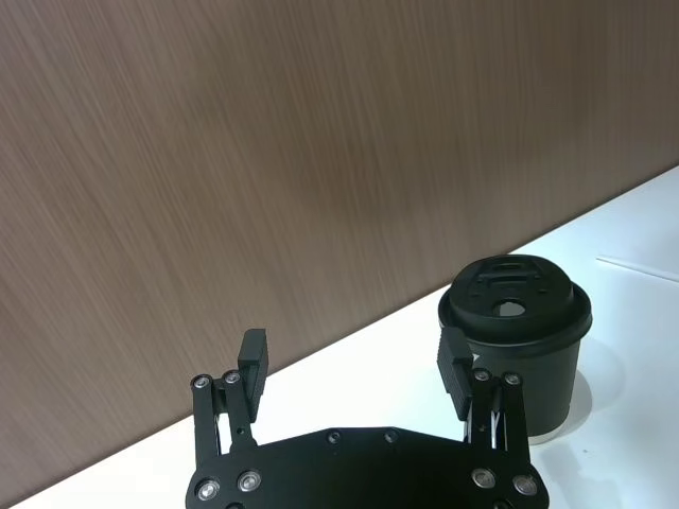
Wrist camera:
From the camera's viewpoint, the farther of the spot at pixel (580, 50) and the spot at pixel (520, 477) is the spot at pixel (580, 50).
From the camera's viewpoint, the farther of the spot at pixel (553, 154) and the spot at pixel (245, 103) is the spot at pixel (553, 154).
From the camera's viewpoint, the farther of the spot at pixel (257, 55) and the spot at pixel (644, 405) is the spot at pixel (257, 55).
